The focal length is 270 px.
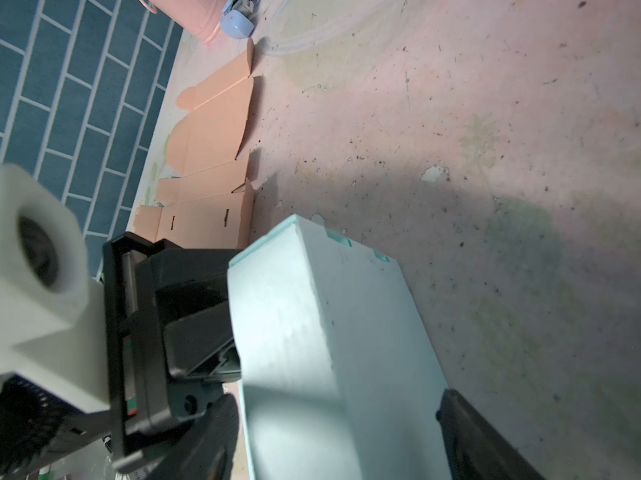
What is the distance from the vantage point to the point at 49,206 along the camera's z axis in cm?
8.8

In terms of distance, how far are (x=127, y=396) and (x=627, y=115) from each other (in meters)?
0.25

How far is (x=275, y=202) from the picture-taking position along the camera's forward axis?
0.27m

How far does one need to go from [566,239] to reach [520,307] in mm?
38

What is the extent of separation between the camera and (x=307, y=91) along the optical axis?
10.73 inches

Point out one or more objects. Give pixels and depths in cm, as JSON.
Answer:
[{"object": "wall", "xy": [71, 100], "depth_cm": 51.9}]

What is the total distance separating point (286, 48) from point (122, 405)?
0.33 m

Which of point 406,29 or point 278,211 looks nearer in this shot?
point 406,29

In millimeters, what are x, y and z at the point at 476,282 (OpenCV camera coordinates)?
(88, 22, 148)

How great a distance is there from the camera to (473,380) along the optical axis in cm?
13.9

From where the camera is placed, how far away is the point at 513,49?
0.521 ft

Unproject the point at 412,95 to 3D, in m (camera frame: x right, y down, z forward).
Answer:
(0.067, -0.098, 0.197)

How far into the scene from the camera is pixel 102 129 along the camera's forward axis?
557 millimetres

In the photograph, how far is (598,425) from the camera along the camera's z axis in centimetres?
10.7

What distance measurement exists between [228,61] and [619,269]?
455mm

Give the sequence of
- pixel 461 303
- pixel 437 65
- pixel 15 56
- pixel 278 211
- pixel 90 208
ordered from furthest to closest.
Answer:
1. pixel 90 208
2. pixel 15 56
3. pixel 278 211
4. pixel 437 65
5. pixel 461 303

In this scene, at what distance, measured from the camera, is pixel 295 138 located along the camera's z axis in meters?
0.27

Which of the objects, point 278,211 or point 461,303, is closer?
point 461,303
